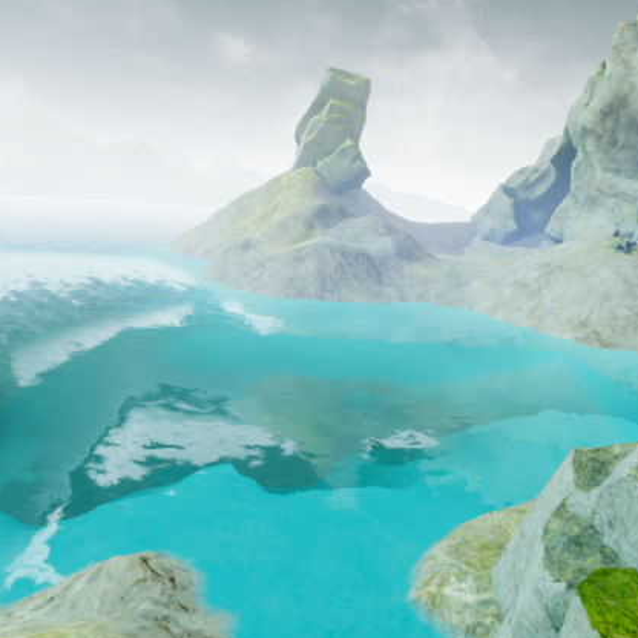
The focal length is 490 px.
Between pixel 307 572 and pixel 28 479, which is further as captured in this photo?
pixel 28 479

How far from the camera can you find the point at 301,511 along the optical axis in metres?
13.8

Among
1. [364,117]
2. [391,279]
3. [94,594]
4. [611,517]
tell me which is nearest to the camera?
[611,517]

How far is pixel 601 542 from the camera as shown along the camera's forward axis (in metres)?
7.18

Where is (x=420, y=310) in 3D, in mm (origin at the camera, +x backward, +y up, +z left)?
(-44101, 697, -9377)

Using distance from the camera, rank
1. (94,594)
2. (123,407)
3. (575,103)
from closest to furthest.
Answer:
(94,594)
(123,407)
(575,103)

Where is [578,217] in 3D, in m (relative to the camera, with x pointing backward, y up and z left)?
(-46.57, 9.88, -25.38)

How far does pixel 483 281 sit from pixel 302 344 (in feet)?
60.9

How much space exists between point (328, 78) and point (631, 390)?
59.7m

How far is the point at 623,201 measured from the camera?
145 ft

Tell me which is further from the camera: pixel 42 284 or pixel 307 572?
pixel 42 284

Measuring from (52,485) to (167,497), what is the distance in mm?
14112

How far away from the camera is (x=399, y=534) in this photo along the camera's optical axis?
504 inches

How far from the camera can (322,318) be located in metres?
41.5

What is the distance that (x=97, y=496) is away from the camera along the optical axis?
24921mm

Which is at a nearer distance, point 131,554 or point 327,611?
point 327,611

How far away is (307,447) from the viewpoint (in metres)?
30.9

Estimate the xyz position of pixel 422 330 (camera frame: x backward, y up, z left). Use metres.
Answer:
(-41.52, -1.04, -8.99)

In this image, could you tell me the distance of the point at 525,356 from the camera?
114 feet

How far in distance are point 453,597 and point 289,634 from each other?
11.6ft

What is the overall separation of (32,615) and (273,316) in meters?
32.4

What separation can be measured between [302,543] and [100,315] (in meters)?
48.3

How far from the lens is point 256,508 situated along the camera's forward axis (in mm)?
13901
